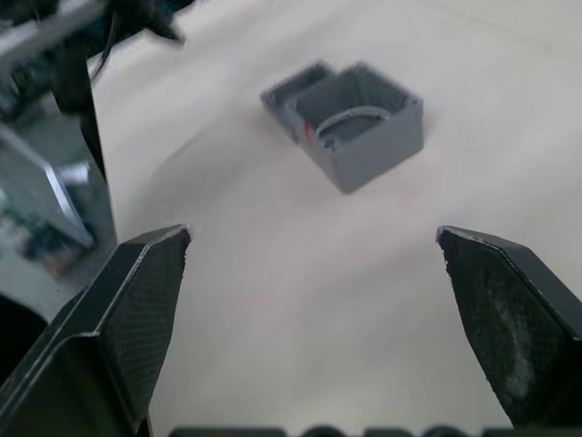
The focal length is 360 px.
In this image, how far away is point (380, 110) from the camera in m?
0.292

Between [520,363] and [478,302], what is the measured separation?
0.054 feet

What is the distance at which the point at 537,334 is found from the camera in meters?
0.063

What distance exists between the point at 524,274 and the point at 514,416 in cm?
2.8

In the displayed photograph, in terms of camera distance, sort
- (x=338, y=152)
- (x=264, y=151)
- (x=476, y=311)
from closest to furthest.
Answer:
1. (x=476, y=311)
2. (x=338, y=152)
3. (x=264, y=151)

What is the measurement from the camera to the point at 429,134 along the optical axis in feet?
0.897

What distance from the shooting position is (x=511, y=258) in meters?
0.072

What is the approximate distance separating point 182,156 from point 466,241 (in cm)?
33.0

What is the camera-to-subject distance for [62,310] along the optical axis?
0.061 metres

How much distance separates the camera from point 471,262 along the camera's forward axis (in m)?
0.086

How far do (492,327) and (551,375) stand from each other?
16mm

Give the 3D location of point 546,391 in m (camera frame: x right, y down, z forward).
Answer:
(0.045, 0.031, 0.062)

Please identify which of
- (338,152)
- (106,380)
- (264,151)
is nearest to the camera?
(106,380)

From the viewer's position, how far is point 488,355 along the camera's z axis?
7.8cm

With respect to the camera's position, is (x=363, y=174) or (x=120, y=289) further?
(x=363, y=174)

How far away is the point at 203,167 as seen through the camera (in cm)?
34.8

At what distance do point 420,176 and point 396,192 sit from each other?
0.021 m

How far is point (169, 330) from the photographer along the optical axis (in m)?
0.084

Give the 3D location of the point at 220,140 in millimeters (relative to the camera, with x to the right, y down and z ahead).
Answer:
(-71, -75, 363)

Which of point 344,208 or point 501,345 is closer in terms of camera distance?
point 501,345

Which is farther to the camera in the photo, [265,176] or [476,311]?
[265,176]

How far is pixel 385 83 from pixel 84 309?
269mm

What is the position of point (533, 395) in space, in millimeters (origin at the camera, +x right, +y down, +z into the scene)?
(44, 33, 65)
